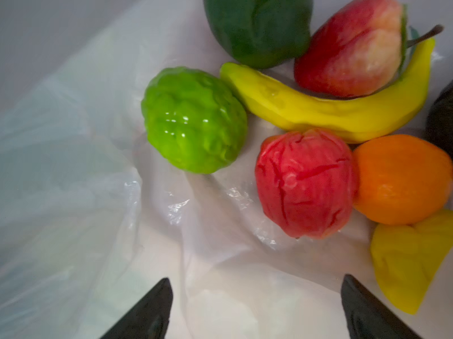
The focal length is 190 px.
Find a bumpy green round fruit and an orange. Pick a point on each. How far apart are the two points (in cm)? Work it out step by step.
Bumpy green round fruit: pixel (195, 119), depth ≈ 11.8 cm
Orange: pixel (405, 167), depth ≈ 11.8 cm
Difference in the image plane ≈ 13.2 cm
Depth difference = 11.8 − 11.8 = 0.0 cm
Total distance = √(difference in the image plane² + depth difference²) = √(13.2² + 0.0²) = 13.2 cm
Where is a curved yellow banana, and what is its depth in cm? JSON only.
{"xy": [361, 119], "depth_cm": 13.9}
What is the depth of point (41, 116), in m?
0.214
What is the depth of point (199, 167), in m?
0.134
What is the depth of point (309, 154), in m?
0.111
